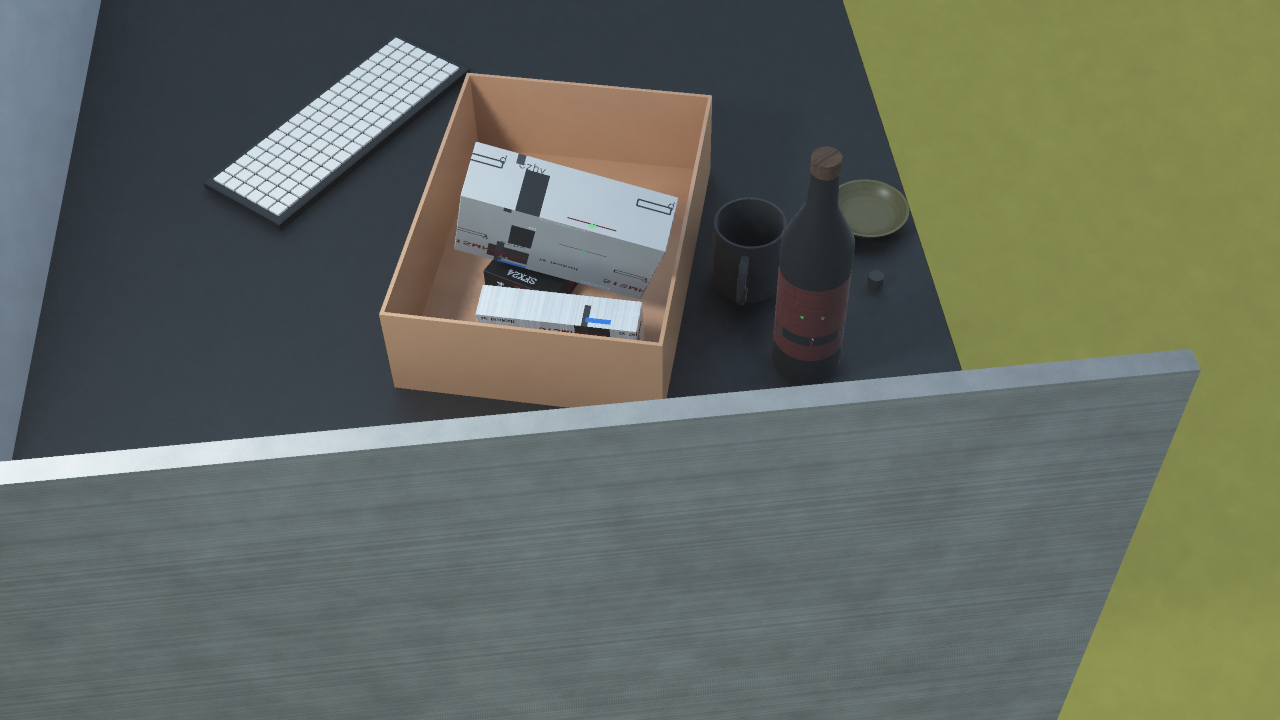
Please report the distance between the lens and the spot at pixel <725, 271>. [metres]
1.75 m
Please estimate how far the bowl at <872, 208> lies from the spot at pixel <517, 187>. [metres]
0.52 m
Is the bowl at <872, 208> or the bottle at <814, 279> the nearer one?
the bottle
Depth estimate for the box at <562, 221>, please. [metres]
1.54 m
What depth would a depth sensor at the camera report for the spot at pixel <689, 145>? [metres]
1.89 m
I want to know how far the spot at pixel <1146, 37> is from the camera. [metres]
3.29 m
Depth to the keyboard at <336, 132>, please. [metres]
1.95 m
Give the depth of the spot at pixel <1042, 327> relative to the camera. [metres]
2.76 m
